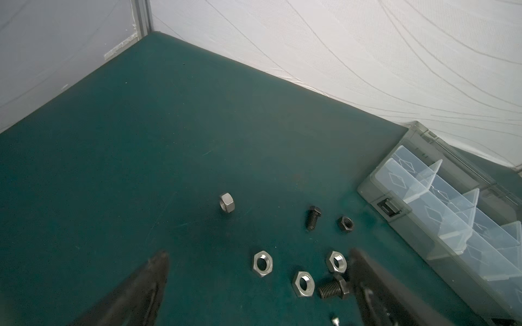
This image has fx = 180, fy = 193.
Tallying items from right to left across the image, does the black screw at (314, 213) get tallied before the shiny silver hexagonal nut at (227, 204)? -> yes
To have a horizontal scan of the image reach the shiny silver hexagonal nut at (227, 204) before the black screw at (314, 213), should it begin at the left or right edge? -> left
